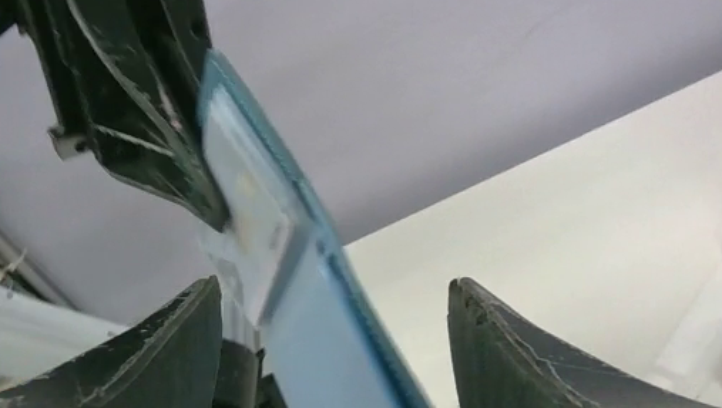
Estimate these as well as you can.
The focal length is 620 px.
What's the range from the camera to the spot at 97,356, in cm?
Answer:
The camera is 9.4 centimetres from the spot at 97,356.
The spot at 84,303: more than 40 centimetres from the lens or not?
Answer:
yes
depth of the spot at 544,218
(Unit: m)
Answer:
The depth is 0.697 metres.
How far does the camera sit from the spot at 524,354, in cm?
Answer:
Maybe 9.4 centimetres.
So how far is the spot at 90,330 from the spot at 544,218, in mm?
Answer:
approx 481 millimetres
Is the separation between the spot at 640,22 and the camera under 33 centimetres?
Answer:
no
